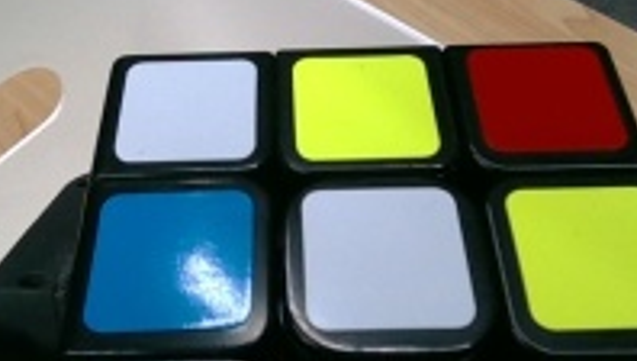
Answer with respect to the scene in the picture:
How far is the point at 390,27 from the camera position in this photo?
0.535 feet

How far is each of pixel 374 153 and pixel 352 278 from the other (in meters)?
0.017

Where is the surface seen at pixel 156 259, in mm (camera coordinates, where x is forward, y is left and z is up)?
(71, 17, -8)

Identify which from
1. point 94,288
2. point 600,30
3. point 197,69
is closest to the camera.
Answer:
point 94,288

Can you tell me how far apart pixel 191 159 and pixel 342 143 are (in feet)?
0.058

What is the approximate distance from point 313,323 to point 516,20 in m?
0.322

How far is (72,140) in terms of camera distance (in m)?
0.243

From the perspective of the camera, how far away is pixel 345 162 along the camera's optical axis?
8.0 cm

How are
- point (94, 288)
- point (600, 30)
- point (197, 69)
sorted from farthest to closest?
point (600, 30) → point (197, 69) → point (94, 288)

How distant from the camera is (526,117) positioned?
0.085 meters

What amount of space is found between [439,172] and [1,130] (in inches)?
12.62

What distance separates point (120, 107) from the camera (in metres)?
0.085

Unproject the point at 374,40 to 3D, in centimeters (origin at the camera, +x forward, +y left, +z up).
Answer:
(17.0, -1.3, 3.4)

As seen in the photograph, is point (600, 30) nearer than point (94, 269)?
No

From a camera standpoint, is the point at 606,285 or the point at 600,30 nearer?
the point at 606,285

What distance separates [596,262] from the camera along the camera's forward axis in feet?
0.239

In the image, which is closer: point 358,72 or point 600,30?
point 358,72

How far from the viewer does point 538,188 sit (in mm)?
78

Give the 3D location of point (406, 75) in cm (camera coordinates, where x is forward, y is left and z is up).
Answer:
(8.9, -1.1, 1.3)

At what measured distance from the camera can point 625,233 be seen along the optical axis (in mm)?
75

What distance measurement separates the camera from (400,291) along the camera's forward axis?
0.230 ft
